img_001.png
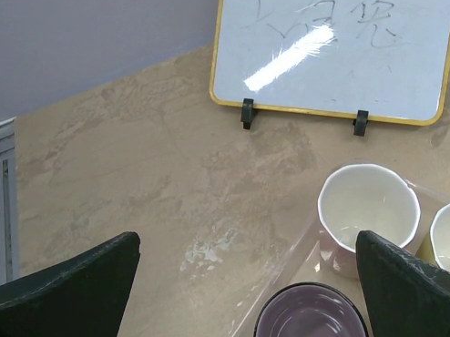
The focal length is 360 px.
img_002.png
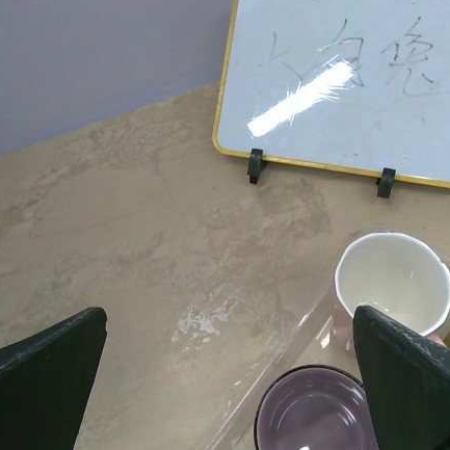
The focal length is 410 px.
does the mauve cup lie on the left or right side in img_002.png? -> right
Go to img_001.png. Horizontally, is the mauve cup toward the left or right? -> right
